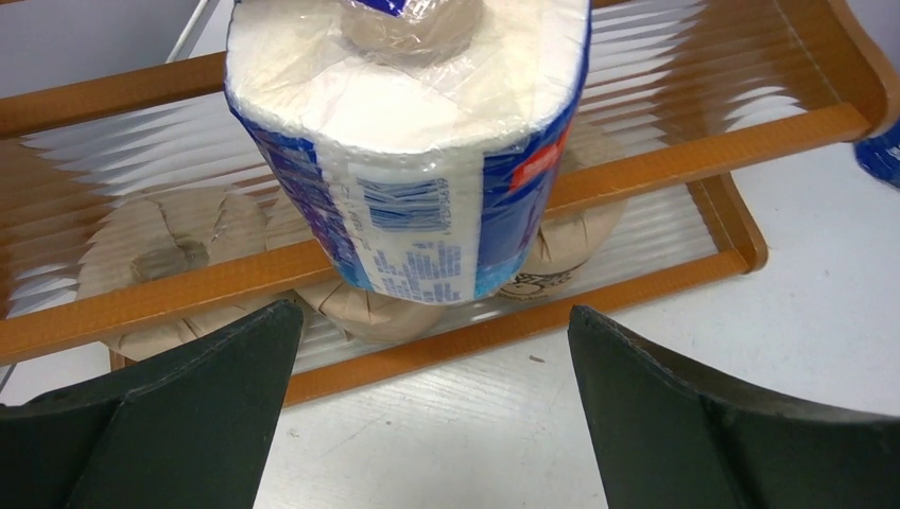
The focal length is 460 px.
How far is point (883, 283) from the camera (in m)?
0.383
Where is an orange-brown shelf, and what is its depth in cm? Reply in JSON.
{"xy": [658, 164], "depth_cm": 24.0}
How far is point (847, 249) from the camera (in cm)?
39.3
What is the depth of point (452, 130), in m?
0.111
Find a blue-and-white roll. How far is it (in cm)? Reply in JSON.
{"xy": [414, 159], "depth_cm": 11.0}
